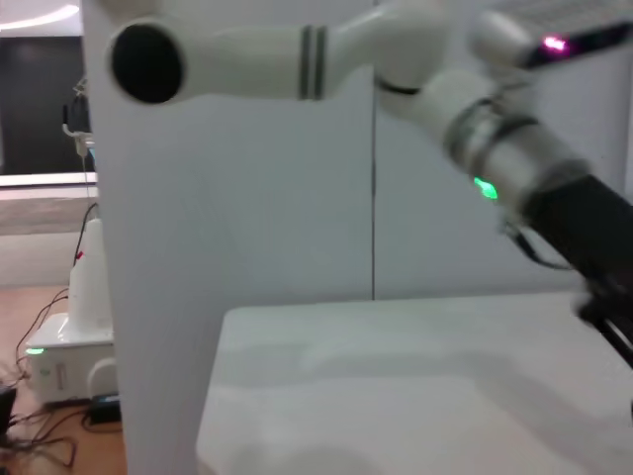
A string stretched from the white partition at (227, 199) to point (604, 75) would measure 0.559 metres.
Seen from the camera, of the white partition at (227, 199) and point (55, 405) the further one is point (55, 405).
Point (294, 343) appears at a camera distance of 0.717 metres.
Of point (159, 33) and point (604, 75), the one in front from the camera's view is point (159, 33).
